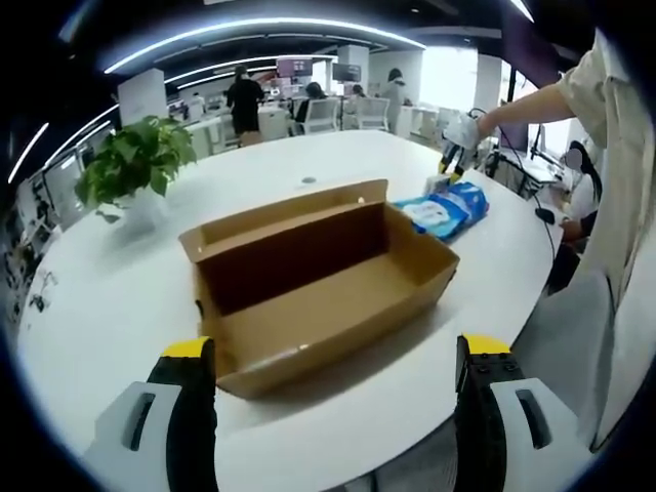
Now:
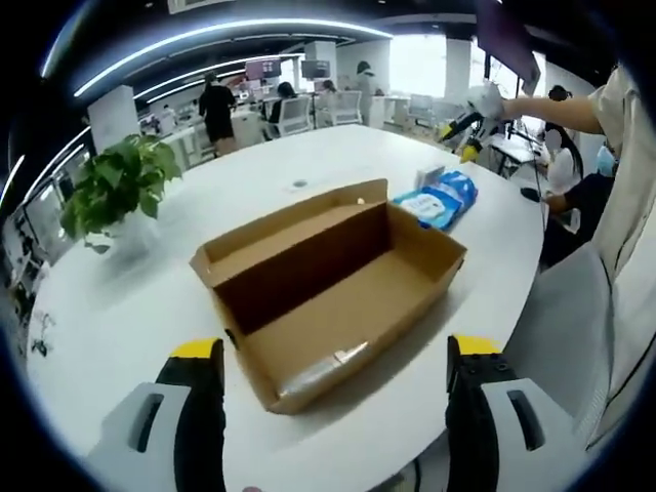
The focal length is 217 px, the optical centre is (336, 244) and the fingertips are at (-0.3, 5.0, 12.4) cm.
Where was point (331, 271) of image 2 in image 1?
[320, 264]
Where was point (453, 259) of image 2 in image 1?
[443, 266]
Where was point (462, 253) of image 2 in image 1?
[454, 262]
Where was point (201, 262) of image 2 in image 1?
[194, 241]
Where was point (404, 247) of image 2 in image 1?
[398, 250]
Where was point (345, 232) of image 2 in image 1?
[339, 227]
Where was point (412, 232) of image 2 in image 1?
[406, 235]
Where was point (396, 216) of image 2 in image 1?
[392, 218]
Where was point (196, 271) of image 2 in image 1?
[184, 245]
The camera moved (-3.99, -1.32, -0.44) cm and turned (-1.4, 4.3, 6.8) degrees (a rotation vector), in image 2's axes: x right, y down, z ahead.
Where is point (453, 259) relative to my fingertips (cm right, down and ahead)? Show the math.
In image 1: (443, 266)
Lens distortion: too large to triangulate
Depth by eye ~ 27.4 cm
Right of the camera ~ 16.6 cm
Down from the camera ~ 2.2 cm
From the fingertips = (right, down, depth) - fingertips = (16.6, 2.2, 27.4) - (-0.3, 5.0, 12.4) = (16.9, -2.8, 15.0) cm
Between the fingers? no
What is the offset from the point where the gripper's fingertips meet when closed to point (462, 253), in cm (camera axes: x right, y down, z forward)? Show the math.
In image 1: (454, 262)
Lens distortion: too large to triangulate
Depth by eye ~ 24.5 cm
Right of the camera ~ 16.3 cm
Down from the camera ~ 1.2 cm
From the fingertips = (right, down, depth) - fingertips = (16.3, 1.2, 24.5) - (-0.3, 5.0, 12.4) = (16.6, -3.8, 12.1) cm
Between the fingers? no
